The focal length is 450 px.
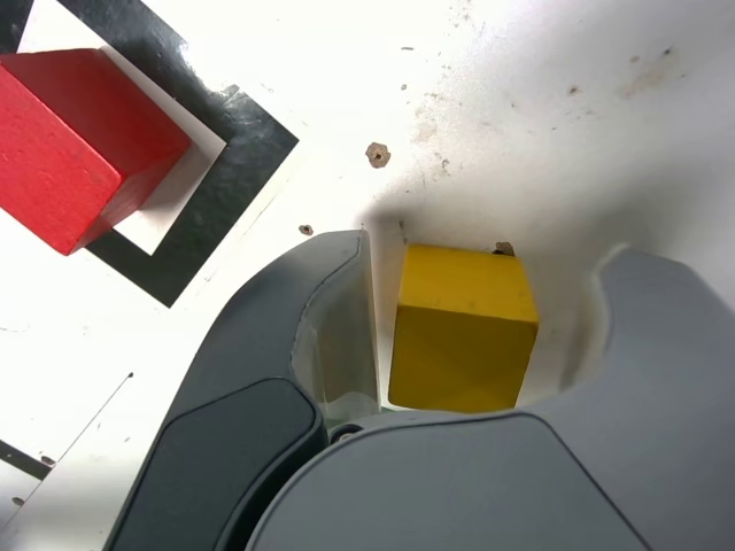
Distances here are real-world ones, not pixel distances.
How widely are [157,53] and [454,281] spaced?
119 mm

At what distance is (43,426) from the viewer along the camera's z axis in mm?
252

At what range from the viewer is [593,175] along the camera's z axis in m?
0.140

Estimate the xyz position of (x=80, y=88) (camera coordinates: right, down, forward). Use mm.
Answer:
(-80, -53, 126)

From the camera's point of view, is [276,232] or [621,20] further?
[276,232]

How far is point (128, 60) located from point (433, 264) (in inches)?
4.70

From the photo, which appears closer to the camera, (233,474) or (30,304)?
(233,474)

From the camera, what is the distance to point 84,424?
0.245 meters

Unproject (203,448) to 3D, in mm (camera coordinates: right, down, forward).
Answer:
(-23, 25, 65)

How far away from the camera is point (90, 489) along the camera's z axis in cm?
27.9

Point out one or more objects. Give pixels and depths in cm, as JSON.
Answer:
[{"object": "yellow cube", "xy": [462, 328], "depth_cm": 12.5}]

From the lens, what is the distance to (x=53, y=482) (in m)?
0.282

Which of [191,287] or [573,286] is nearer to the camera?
[573,286]

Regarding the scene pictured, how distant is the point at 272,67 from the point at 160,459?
0.386ft

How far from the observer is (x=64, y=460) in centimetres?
26.7

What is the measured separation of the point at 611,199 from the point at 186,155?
0.472 ft

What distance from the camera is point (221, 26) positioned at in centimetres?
13.5

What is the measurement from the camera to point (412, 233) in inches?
6.28
